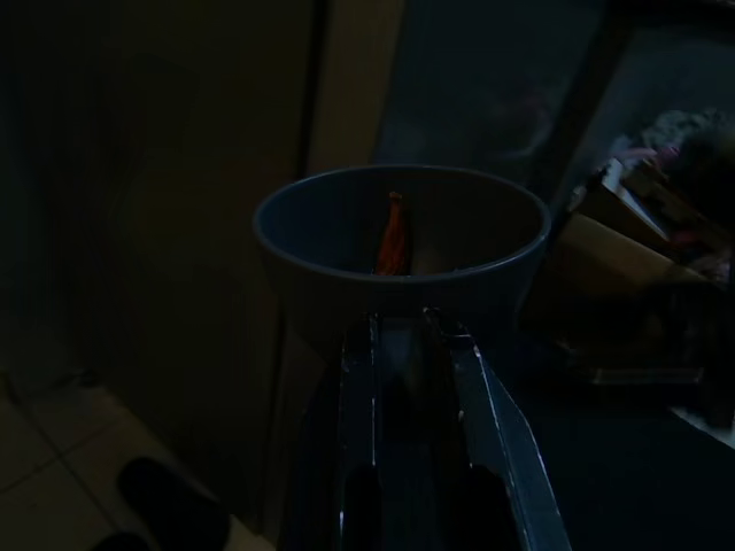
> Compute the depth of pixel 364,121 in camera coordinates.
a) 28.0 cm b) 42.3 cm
a
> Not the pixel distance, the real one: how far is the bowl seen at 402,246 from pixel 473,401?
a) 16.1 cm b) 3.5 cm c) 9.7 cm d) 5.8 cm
c
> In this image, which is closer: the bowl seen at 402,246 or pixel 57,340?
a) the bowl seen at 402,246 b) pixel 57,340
a
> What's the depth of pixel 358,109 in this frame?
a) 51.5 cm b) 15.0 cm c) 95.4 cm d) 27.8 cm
d
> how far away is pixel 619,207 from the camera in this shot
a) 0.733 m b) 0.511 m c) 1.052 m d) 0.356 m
c
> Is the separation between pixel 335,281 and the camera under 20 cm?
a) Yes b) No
a
